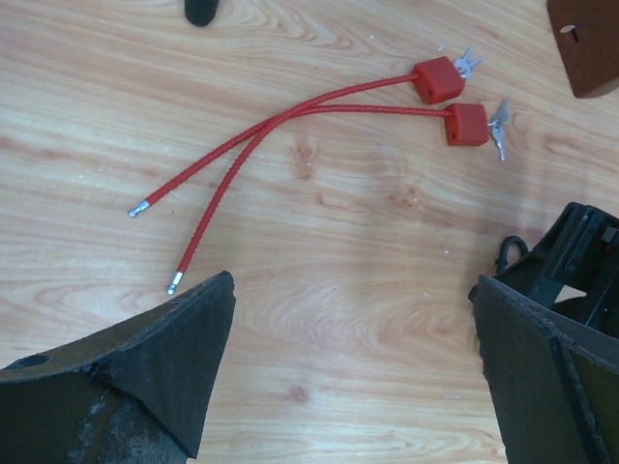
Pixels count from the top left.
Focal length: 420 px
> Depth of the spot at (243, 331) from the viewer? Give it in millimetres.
291 mm.
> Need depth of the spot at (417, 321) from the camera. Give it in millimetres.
327 mm.
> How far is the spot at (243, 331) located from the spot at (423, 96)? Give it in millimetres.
228 mm.
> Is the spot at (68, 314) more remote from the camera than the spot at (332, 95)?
No.
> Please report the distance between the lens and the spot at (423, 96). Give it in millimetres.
331 mm.
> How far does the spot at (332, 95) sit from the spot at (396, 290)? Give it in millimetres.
156 mm.
